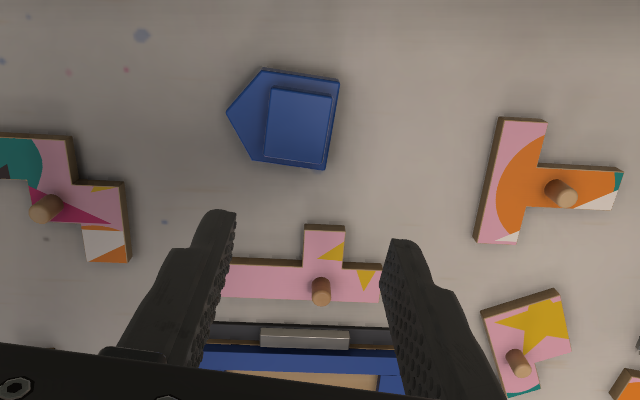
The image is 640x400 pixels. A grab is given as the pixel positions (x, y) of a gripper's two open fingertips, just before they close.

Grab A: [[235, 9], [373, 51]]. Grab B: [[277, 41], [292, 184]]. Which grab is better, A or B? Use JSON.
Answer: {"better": "B", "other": "misses"}

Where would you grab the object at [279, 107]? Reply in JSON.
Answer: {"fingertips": [[208, 106], [352, 128]]}

